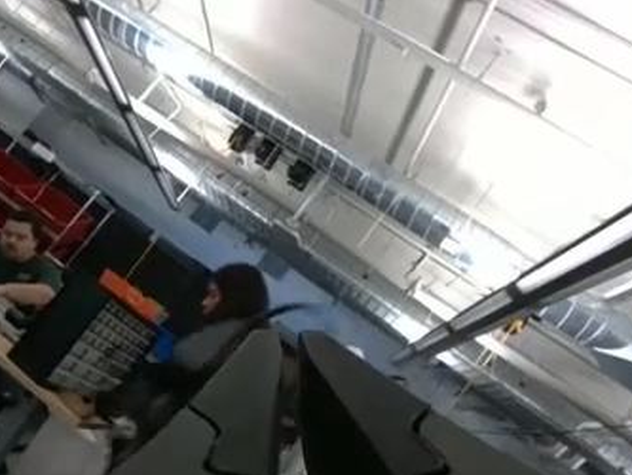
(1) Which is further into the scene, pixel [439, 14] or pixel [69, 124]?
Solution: It would be pixel [69, 124].
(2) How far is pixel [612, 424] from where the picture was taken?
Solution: 4.93 m from the camera.
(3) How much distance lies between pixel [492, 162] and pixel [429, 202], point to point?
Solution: Roughly 0.60 m in a straight line.
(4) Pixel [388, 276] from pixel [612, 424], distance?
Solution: Approximately 2.01 m.
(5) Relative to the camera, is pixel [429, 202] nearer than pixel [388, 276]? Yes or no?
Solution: Yes
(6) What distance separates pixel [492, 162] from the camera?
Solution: Pixel [492, 162] sits about 3.53 m away.
